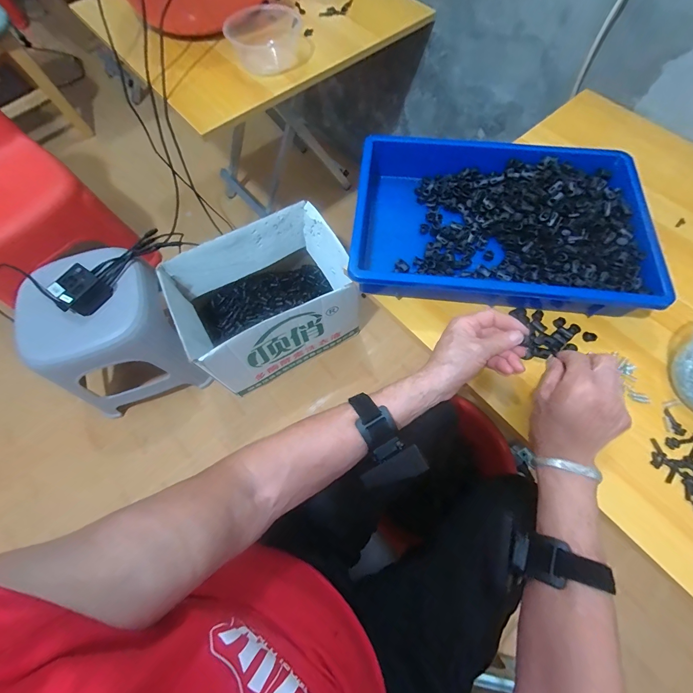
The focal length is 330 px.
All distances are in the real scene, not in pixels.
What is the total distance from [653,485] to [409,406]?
28.1cm

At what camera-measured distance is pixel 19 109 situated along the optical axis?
1140mm

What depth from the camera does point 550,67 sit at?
2.060ft

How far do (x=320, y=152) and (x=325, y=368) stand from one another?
2.140 ft

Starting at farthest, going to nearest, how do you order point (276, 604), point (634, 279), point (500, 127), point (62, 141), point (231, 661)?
point (62, 141) → point (500, 127) → point (634, 279) → point (276, 604) → point (231, 661)

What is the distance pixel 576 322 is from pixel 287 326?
1.751 feet

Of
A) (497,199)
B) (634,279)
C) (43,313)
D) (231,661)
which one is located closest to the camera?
(231,661)

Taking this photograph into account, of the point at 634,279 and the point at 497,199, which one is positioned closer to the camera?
the point at 634,279

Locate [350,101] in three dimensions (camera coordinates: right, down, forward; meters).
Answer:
(0.014, -0.817, 1.095)

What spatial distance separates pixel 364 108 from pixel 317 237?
1.787ft

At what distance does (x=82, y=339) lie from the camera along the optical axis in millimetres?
657

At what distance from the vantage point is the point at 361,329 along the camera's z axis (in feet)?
3.214

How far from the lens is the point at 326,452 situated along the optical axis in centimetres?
32.1

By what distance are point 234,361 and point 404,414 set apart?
0.492 meters

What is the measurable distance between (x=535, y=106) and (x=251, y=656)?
3.131ft

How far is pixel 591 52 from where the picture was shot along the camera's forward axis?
1.852ft

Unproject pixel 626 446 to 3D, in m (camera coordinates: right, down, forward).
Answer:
(0.317, 0.113, 0.377)

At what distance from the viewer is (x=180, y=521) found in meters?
0.232

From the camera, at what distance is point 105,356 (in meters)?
0.679

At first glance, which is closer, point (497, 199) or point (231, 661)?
point (231, 661)

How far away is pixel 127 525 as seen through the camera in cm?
21.4

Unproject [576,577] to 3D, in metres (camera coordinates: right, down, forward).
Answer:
(0.188, 0.189, 0.272)

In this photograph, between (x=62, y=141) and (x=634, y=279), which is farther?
(x=62, y=141)
